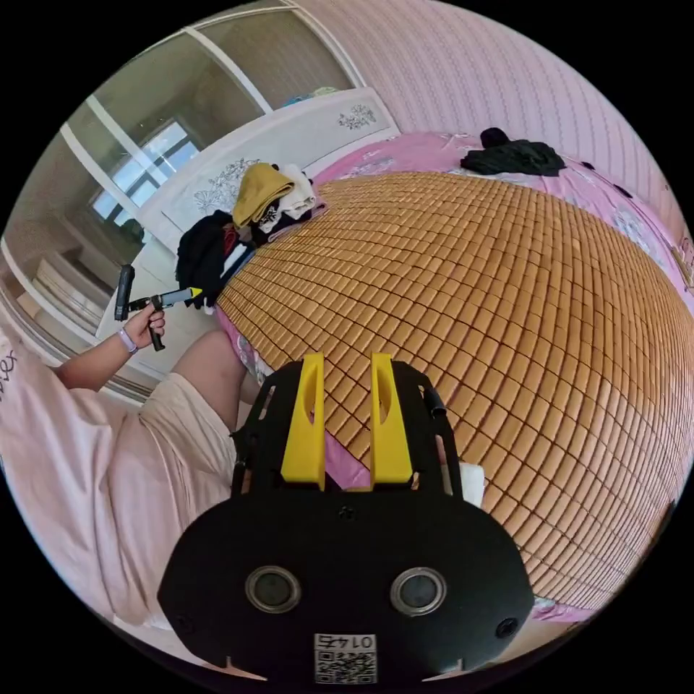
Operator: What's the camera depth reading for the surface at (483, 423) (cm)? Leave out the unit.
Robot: 18.3
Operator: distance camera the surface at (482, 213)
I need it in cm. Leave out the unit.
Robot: 31.3
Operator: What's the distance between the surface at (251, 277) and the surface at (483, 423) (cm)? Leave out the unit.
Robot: 65.4
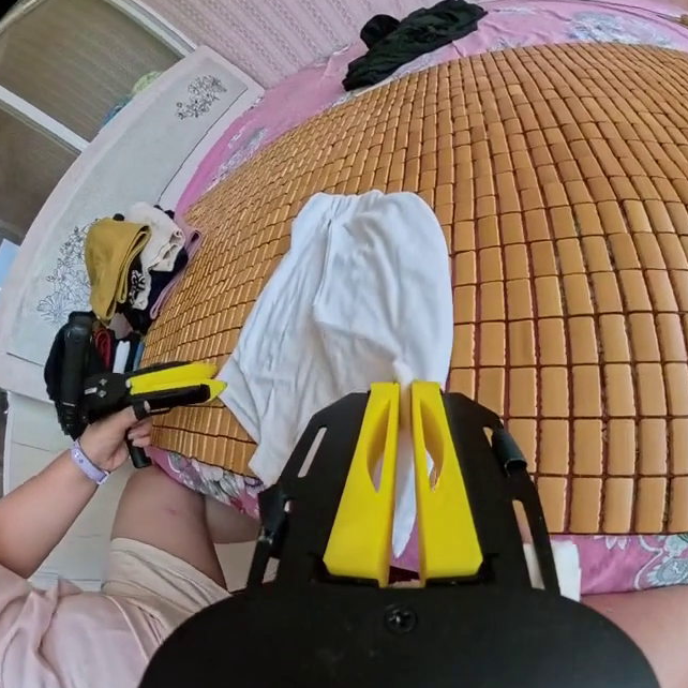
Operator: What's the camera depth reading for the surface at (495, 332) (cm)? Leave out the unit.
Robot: 20.2
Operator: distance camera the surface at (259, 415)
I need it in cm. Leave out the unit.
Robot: 31.4
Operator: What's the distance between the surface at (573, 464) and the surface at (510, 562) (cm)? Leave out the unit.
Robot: 14.2
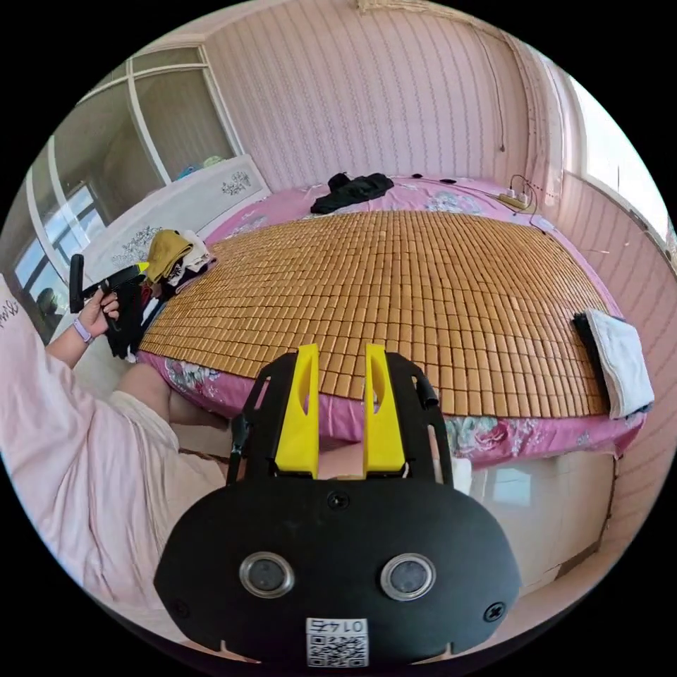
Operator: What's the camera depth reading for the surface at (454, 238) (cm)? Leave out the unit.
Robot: 49.5
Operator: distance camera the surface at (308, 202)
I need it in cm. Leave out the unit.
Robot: 100.8
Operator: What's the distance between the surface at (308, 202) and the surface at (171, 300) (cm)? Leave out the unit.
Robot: 93.1
